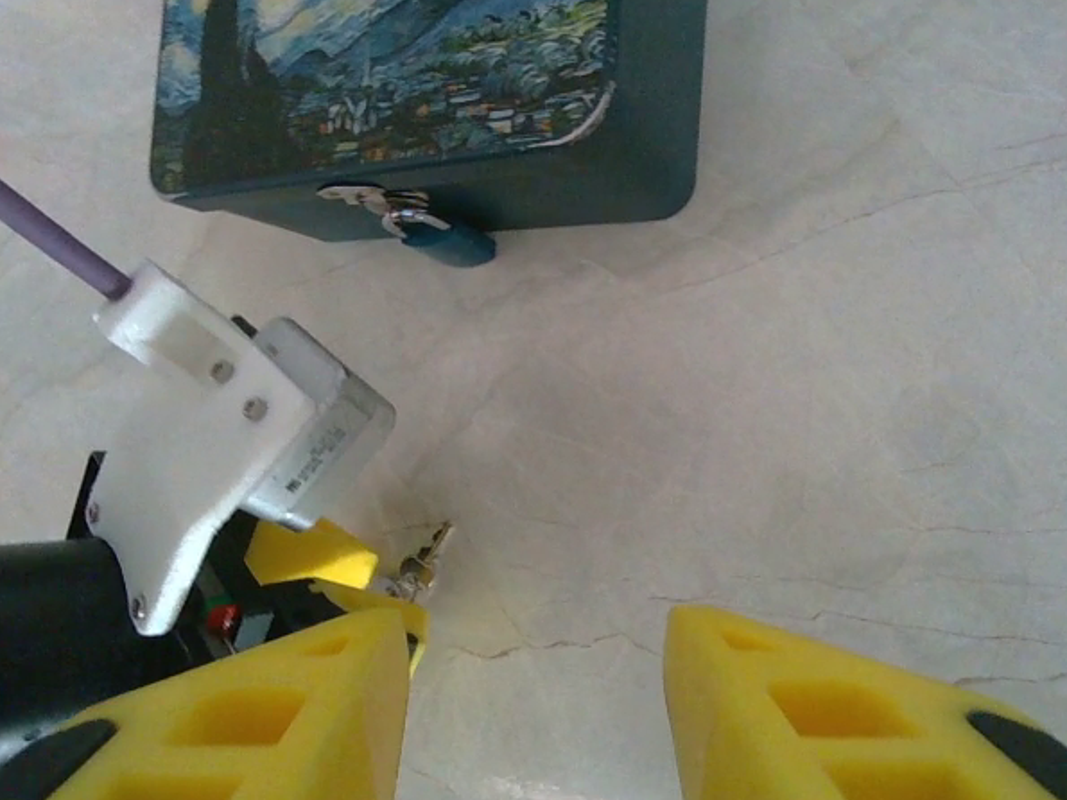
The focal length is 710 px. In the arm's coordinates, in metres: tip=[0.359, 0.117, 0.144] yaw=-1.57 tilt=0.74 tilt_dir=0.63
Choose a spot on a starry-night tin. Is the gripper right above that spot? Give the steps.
Starry-night tin: at (425, 69)
Going straight down, the gripper lands at: (744, 540)
Gap right in the image ≈ -0.060 m
Gap up in the image ≈ 0.127 m
Image right, in the arm's axes = (cos(yaw), sin(yaw)) = (cos(-1.57), sin(-1.57)) = (0.001, -1.000)
Image up, in the arm's axes = (-sin(yaw), cos(yaw)) = (1.000, 0.001)
Move = gap right × image right + gap up × image up = -0.060 × (0.001, -1.000) + 0.127 × (1.000, 0.001) = (0.127, 0.060) m
New position = tip + move = (0.359, 0.117) + (0.127, 0.060) = (0.486, 0.177) m
Distance to move = √(0.127² + 0.060²) = 0.140 m
Lined up (within 0.02 m)? 0.140 ≥ 0.02, so no
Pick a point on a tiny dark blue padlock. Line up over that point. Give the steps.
Tiny dark blue padlock: at (443, 243)
Going straight down, the gripper lands at: (744, 540)
Gap right in the image ≈ -0.090 m
Gap up in the image ≈ 0.098 m
Image right, in the arm's axes = (cos(yaw), sin(yaw)) = (cos(-1.57), sin(-1.57)) = (0.001, -1.000)
Image up, in the arm's axes = (-sin(yaw), cos(yaw)) = (1.000, 0.001)
Move = gap right × image right + gap up × image up = -0.090 × (0.001, -1.000) + 0.098 × (1.000, 0.001) = (0.098, 0.090) m
New position = tip + move = (0.359, 0.117) + (0.098, 0.090) = (0.457, 0.207) m
Distance to move = √(0.098² + 0.090²) = 0.133 m
Lined up before moving (within 0.02 m)? 0.133 ≥ 0.02, so no
